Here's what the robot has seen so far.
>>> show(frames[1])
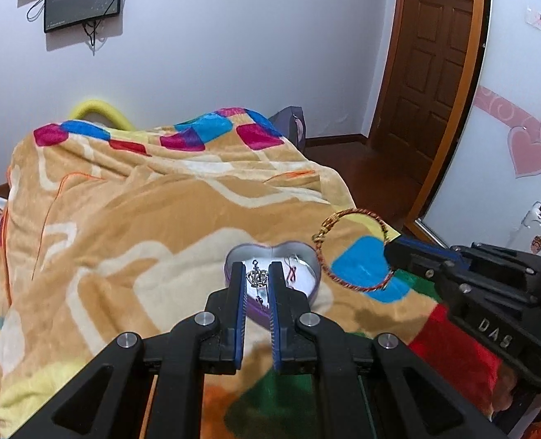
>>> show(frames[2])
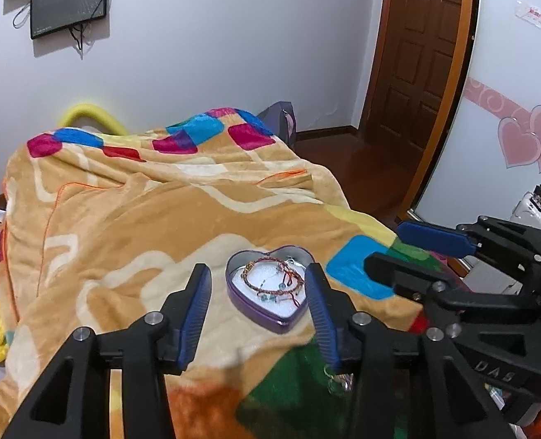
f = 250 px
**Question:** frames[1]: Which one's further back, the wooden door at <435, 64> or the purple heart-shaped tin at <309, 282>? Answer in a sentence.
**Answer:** In terms of distance to the camera, between the wooden door at <435, 64> and the purple heart-shaped tin at <309, 282> the larger belongs to the wooden door.

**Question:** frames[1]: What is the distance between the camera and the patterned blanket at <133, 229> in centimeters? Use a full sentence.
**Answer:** The distance from the camera to the patterned blanket at <133, 229> comes out to 28.0 cm.

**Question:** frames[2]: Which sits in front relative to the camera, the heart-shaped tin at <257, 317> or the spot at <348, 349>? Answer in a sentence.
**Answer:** Checking the heart-shaped tin at <257, 317> against the spot at <348, 349>, the one with less depth is the spot at <348, 349>.

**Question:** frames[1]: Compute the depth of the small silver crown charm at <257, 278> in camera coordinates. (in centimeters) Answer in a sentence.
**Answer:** The camera is separated from the small silver crown charm at <257, 278> by 24.8 cm.

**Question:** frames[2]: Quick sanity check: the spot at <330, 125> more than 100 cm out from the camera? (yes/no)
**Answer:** yes

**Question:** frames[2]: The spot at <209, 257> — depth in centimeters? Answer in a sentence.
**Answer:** The distance between the lens and the spot at <209, 257> is 30.6 cm.

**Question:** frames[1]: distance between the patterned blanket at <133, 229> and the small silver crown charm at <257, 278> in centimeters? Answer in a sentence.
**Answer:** The vector from the patterned blanket at <133, 229> to the small silver crown charm at <257, 278> has a length of 16.3 cm.

